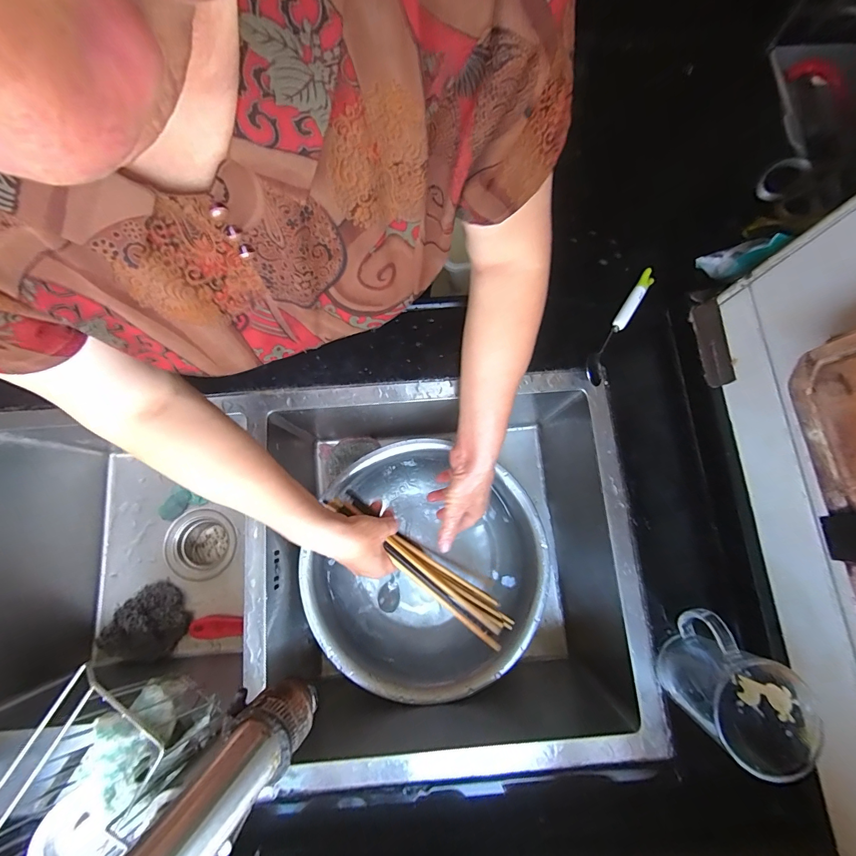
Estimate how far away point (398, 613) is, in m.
0.526
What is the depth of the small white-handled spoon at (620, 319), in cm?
48.0
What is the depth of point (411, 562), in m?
0.463
